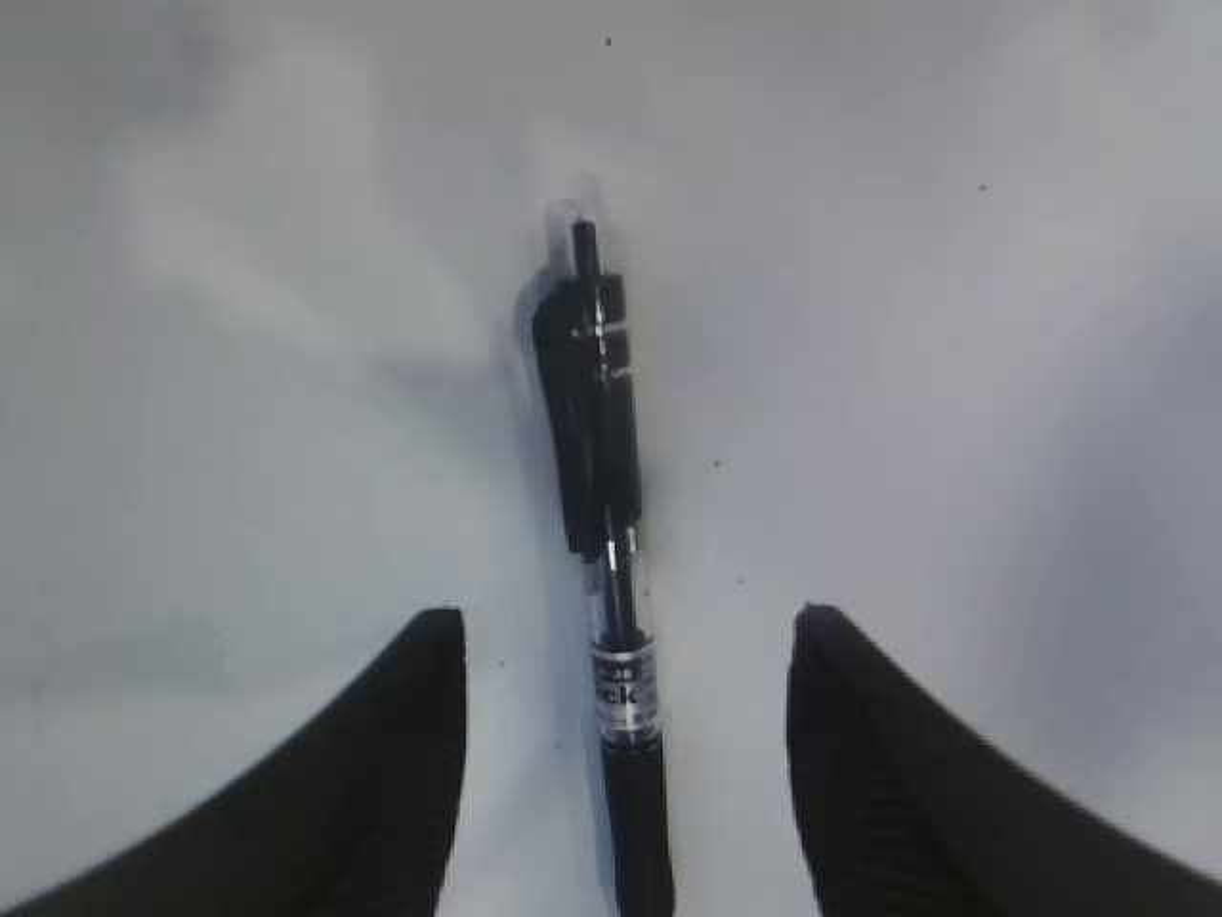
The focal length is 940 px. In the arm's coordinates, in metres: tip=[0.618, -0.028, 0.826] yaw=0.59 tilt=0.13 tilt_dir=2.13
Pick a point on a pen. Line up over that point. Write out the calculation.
Pen: at (606, 575)
Spot straight below the gripper: (625, 547)
Error right in the image ≈ -0.004 m
Error up in the image ≈ -0.006 m
Image right, in the arm's axes = (cos(yaw), sin(yaw)) = (cos(0.59), sin(0.59)) = (0.831, 0.556)
Image up, in the arm's axes = (-sin(yaw), cos(yaw)) = (-0.556, 0.831)
Move = error right × image right + error up × image up = -0.004 × (0.831, 0.556) + (-0.006) × (-0.556, 0.831) = (0.000, -0.007) m
Target = tip + move = (0.618, -0.028) + (0.000, -0.007) = (0.618, -0.035) m
Length of the move = √(0.000² + (-0.007)²) = 0.007 m
Lined up before the move (within 0.02 m)? 0.007 < 0.02, so yes
